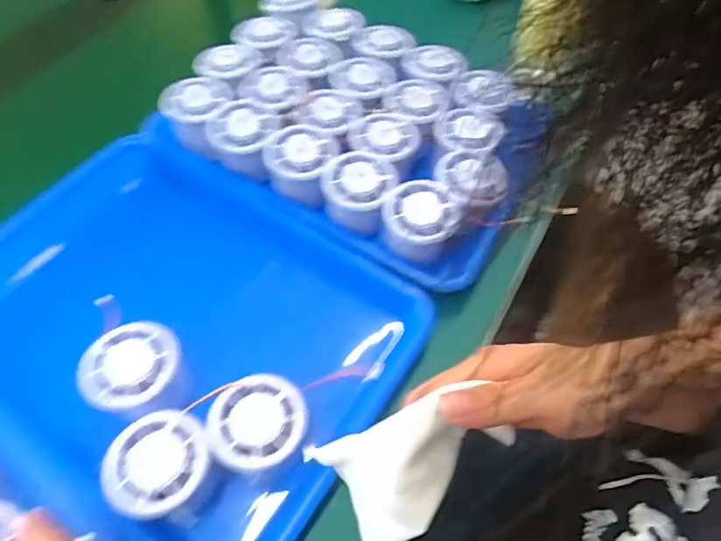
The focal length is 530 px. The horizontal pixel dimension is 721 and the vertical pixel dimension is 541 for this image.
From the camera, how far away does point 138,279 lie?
0.459m

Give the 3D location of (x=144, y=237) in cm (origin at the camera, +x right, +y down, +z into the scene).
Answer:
(-18.7, -2.8, 45.6)

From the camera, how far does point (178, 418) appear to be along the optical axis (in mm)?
322

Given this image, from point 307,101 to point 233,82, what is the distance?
0.238 feet

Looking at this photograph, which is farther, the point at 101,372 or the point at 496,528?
the point at 496,528

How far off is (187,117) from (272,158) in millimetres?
86

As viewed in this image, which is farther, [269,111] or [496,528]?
[269,111]

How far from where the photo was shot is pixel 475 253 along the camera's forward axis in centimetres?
43.0

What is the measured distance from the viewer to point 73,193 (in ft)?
1.443

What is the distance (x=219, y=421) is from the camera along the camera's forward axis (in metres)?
0.322

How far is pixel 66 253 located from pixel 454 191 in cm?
32.5

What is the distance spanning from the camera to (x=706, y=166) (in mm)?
470

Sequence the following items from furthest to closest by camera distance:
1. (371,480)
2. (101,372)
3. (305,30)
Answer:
(305,30)
(101,372)
(371,480)

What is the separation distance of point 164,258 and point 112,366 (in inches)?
5.62

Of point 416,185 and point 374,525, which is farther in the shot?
point 416,185

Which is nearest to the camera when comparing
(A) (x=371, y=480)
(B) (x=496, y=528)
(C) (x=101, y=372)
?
(A) (x=371, y=480)

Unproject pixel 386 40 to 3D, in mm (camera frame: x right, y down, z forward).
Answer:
(25, -225, 514)

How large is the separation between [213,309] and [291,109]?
19.1cm

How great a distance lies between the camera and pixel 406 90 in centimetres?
48.2

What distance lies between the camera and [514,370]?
0.302m

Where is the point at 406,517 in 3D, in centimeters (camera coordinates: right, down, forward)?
(2.6, 14.0, 29.8)

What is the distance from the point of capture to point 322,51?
504mm

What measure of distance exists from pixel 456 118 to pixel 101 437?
37.9 cm
